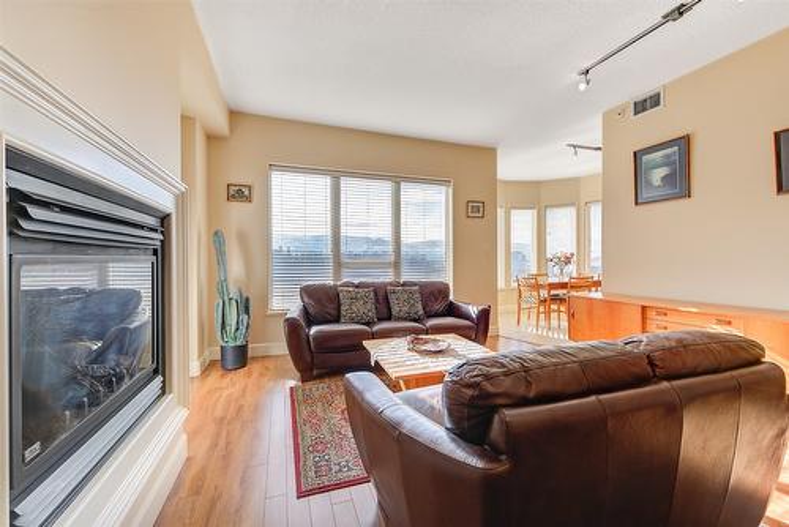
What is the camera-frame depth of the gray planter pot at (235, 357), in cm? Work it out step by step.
Edges: (220, 357), (248, 357)
Physical size across the line of sight ≈ 28.5 cm
Apparent size = 248 − 220 = 28 px
Focal length ≈ 350 px
Depth = focal length × physical size ÷ apparent size = 350 × 28.5 ÷ 28 = 356.2 cm
